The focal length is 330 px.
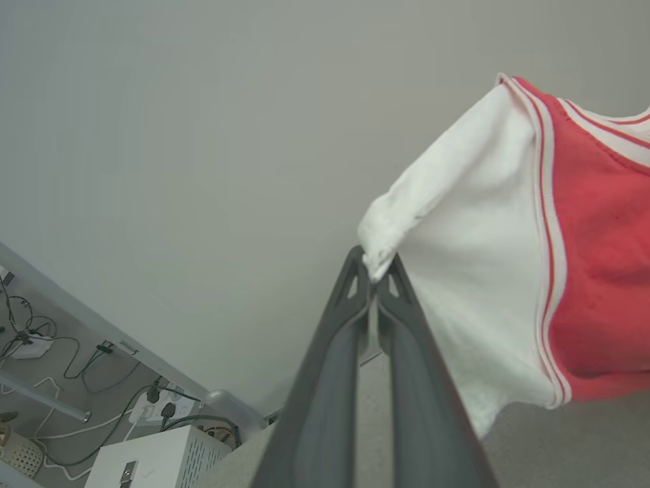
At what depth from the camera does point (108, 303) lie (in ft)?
1.647

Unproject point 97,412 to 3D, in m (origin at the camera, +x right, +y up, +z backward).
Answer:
(-0.735, -0.545, -1.130)

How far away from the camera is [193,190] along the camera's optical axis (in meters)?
0.440

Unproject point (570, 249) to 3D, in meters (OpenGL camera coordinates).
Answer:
(0.139, -0.003, -0.172)

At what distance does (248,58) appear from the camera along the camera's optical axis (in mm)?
370

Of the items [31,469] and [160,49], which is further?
[31,469]

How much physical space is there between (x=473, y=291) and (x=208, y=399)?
66.2 cm

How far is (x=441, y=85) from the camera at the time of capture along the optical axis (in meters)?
0.440

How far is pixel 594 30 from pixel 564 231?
1.682 ft

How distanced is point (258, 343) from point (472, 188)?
0.556m

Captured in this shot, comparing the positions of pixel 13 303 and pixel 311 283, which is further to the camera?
pixel 13 303

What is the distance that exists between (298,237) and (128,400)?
38.49 inches

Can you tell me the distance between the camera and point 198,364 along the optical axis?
61.6cm

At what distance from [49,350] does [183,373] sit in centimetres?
131.7

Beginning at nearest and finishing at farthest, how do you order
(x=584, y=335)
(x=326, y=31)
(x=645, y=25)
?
(x=584, y=335) < (x=326, y=31) < (x=645, y=25)

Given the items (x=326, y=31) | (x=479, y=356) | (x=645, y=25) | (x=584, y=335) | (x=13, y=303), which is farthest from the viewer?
(x=13, y=303)

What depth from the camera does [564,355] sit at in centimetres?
17.9

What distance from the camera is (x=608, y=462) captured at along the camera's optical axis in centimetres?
26.7

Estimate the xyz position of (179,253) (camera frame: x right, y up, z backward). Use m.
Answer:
(-0.203, -0.013, -0.485)

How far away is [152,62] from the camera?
1.154 ft

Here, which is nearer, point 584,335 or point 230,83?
point 584,335

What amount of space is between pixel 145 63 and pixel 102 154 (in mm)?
116

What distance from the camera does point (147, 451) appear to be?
73.5cm
